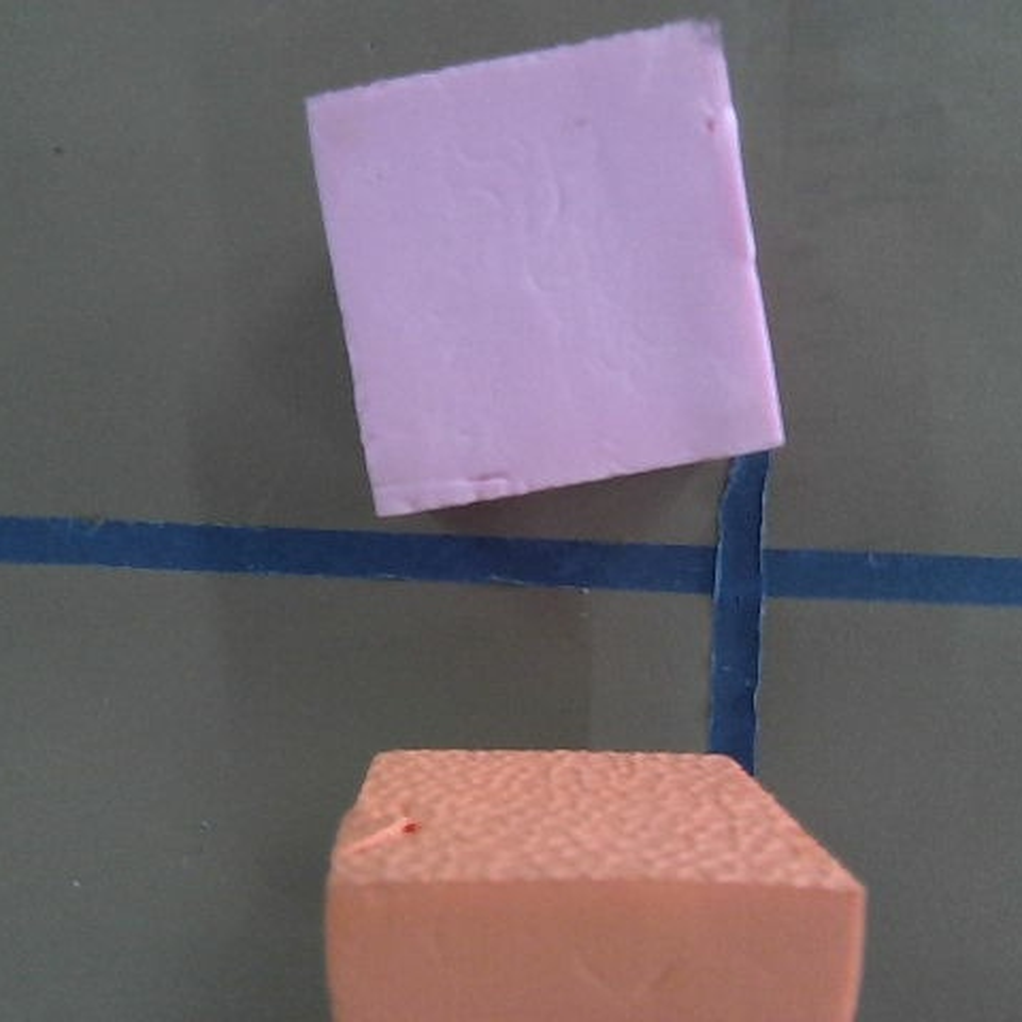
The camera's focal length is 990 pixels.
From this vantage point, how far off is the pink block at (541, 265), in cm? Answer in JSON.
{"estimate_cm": 12.7}
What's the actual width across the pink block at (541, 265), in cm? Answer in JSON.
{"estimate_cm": 5.4}
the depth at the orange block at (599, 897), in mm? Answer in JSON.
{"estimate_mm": 89}
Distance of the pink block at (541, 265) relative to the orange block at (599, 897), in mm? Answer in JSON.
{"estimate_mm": 76}
